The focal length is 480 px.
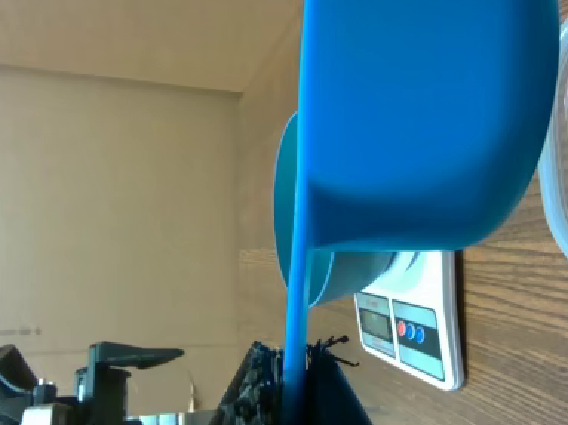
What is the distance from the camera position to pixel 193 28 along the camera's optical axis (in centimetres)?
85.2

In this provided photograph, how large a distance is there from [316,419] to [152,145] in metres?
1.165

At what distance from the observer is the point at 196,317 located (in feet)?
3.884

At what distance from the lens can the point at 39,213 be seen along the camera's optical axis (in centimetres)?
108.0

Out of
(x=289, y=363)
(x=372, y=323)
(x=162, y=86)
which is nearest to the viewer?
(x=289, y=363)

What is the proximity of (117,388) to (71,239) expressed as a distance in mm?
694

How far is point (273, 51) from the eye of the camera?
35.82 inches

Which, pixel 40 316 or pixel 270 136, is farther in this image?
pixel 40 316

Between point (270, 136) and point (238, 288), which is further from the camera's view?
point (238, 288)

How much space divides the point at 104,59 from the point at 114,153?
0.804 ft

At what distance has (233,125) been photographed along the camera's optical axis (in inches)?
49.21

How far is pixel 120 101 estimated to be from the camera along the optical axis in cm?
114.6

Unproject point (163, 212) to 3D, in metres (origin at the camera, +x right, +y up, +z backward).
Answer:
(-0.288, 0.001, -1.173)

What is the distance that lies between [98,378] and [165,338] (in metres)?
0.710

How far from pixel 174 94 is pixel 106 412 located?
88.1 cm

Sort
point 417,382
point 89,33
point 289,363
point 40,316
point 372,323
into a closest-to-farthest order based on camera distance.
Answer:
point 289,363 → point 417,382 → point 372,323 → point 89,33 → point 40,316

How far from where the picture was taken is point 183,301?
1.175 meters

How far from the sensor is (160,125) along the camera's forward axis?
1.179 metres

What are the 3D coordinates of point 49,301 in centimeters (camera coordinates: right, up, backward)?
(-51.4, -19.5, -108.2)

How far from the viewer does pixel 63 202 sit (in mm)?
1097

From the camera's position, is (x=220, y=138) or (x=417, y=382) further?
(x=220, y=138)

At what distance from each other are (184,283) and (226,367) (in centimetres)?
23.2

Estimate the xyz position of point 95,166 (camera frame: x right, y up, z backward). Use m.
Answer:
(-0.433, 0.107, -1.122)
